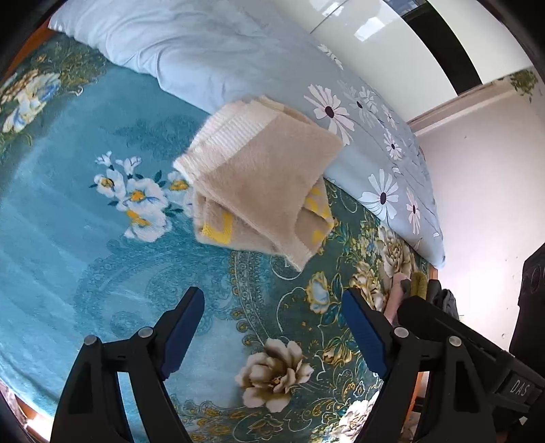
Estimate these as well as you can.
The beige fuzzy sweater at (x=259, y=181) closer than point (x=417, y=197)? yes
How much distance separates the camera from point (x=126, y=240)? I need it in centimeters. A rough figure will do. 26cm
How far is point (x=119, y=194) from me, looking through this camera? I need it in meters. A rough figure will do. 0.27m
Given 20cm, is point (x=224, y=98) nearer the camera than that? no
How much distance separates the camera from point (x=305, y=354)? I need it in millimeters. 374mm
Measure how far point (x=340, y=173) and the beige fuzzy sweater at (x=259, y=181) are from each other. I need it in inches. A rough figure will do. 10in
